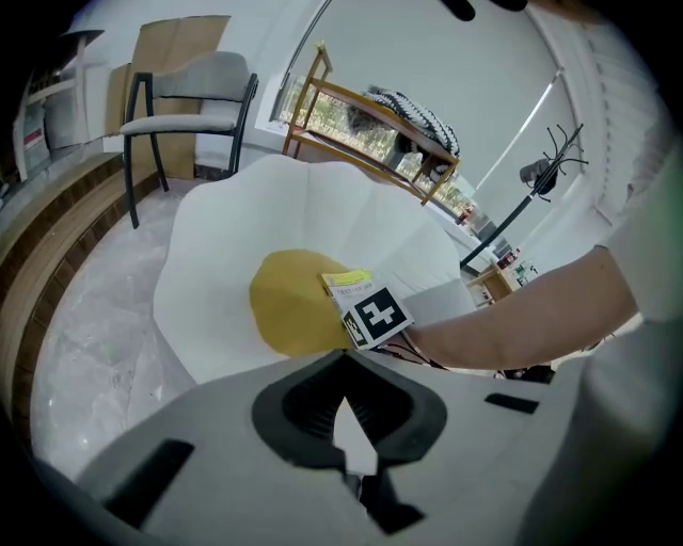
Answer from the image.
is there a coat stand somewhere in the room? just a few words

yes, there is

Tell me the distance from the viewpoint to the point at (287, 332). I need it in inches.

11.9 inches

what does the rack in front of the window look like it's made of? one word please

wood

I'd like the distance from the camera to the spot @ (348, 283). I need it in inches.

19.7 inches

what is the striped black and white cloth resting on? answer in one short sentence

the striped cloth is on the wooden rack by the window.

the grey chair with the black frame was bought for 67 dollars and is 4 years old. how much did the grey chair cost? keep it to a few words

67 dollars

